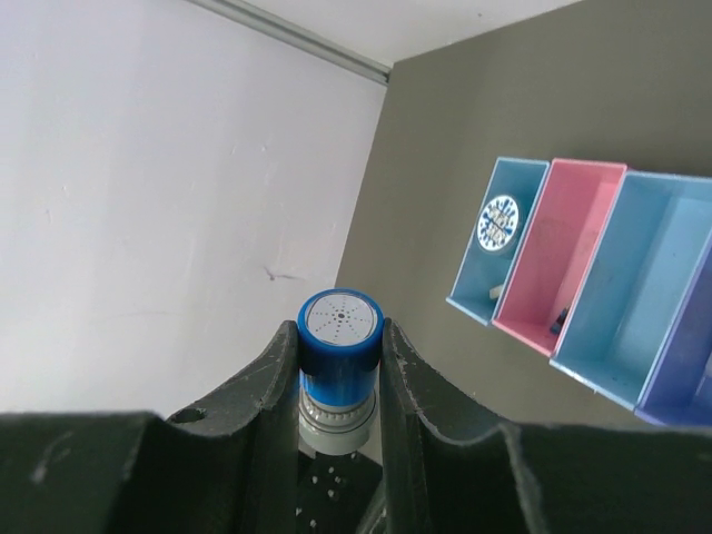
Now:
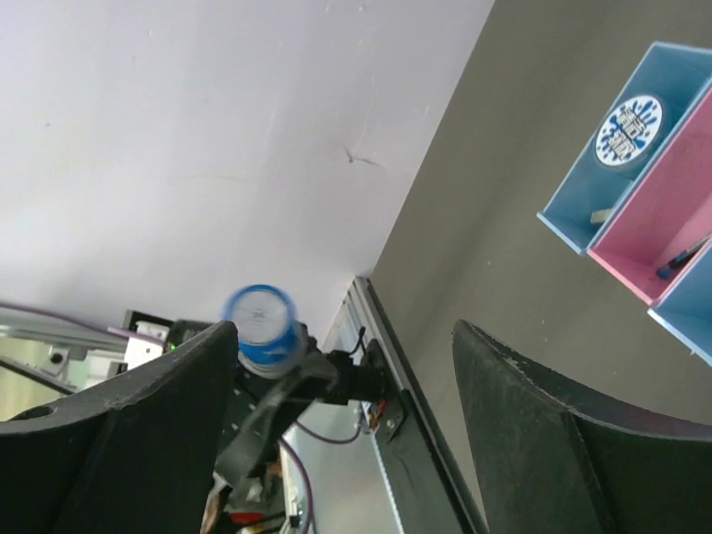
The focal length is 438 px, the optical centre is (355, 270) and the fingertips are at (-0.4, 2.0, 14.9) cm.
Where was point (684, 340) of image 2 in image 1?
[585, 382]
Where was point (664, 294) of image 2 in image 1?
[558, 344]
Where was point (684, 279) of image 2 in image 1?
[569, 329]
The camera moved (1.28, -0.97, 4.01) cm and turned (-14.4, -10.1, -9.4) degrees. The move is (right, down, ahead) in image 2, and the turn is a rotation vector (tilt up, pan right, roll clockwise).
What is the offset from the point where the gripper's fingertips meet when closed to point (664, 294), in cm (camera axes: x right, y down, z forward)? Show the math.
Match in image 1: (558, 344)
Lens distortion: small, but the parallax is too slight for a reliable depth
Depth: about 29.8 cm
Right of the camera: about 21.4 cm
Down from the camera: about 1.6 cm
From the fingertips = (right, down, depth) - fingertips = (21.4, 1.6, 29.8) - (-0.4, 2.0, 14.9) = (21.8, -0.4, 14.9) cm
If I closed now, would that point be between the fingertips? no
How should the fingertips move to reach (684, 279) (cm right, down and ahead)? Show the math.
Match in image 1: (569, 329)
Lens distortion: small, but the parallax is too slight for a reliable depth
Depth: about 29.1 cm
Right of the camera: about 22.2 cm
Down from the camera: about 0.6 cm
From the fingertips = (right, down, depth) - fingertips = (22.2, 0.6, 29.1) - (-0.4, 2.0, 14.9) = (22.6, -1.4, 14.2) cm
If I closed now, would that point be between the fingertips? no
